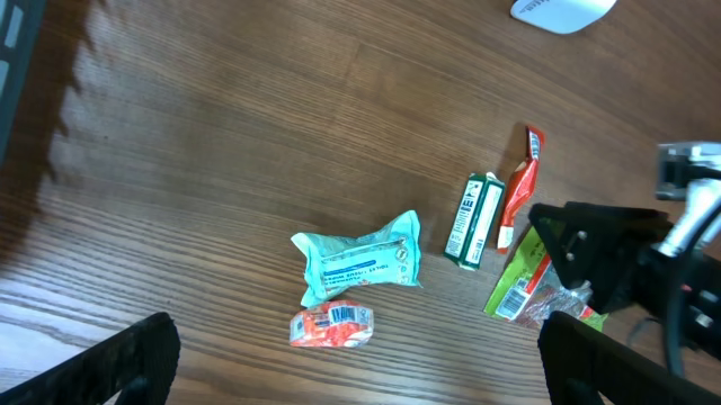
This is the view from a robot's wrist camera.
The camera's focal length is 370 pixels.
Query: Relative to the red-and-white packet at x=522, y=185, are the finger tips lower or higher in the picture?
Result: lower
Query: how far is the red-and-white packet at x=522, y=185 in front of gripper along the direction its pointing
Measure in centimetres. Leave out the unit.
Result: 29.7
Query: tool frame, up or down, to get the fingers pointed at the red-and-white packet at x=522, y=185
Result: down
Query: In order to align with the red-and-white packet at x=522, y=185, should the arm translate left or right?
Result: right
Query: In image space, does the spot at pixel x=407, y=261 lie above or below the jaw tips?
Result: above
